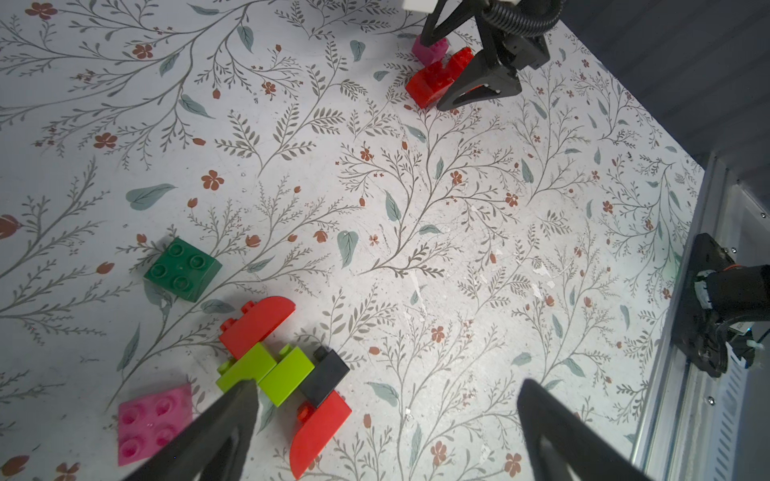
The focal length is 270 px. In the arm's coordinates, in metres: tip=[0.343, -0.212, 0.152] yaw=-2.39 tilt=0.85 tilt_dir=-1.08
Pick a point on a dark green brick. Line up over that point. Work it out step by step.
Dark green brick: at (183, 268)
Spot straight below the gripper: (341, 366)
Offset right in the picture ≈ -0.114 m
Offset up in the picture ≈ 0.061 m
Picture right, in the arm's axes = (cos(yaw), sin(yaw)) = (cos(-2.39), sin(-2.39)) = (-0.731, -0.683)
Picture up, in the arm's axes = (-sin(yaw), cos(yaw)) = (0.683, -0.731)
Move = offset right · picture right + offset up · picture up = -0.114 · (-0.731, -0.683) + 0.061 · (0.683, -0.731) = (0.125, 0.033) m
New position = tip + move = (0.343, -0.212) + (0.125, 0.033) = (0.468, -0.179) m
Distance to move = √(0.125² + 0.033²) = 0.129 m
Already lined up (within 0.02 m)? 0.129 ≥ 0.02, so no
